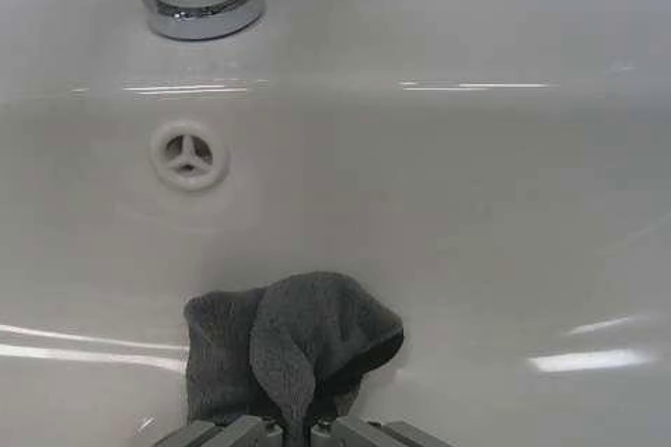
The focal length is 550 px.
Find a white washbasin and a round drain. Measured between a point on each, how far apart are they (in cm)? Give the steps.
White washbasin: at (475, 136), depth ≈ 19.0 cm
Round drain: at (189, 157), depth ≈ 20.3 cm
Gap in the image plane ≈ 10.2 cm
Depth gap = 20.3 - 19.0 = 1.3 cm
Total distance = √(gap in the image plane² + depth gap²) = √(10.2² + 1.3²) = 10.3 cm
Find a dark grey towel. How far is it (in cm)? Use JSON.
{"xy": [286, 351], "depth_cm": 18.6}
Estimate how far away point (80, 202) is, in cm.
21.8
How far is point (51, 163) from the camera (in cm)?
20.9
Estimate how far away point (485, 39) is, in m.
0.198
